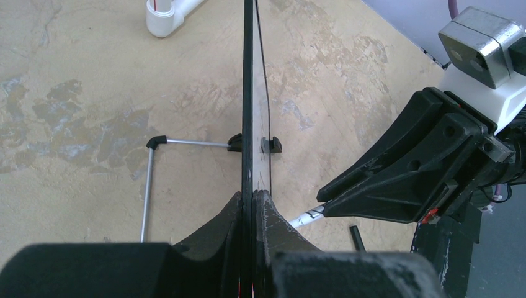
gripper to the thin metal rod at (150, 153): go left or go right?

Hmm, left.

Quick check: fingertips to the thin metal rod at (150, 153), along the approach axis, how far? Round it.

About 5 inches.

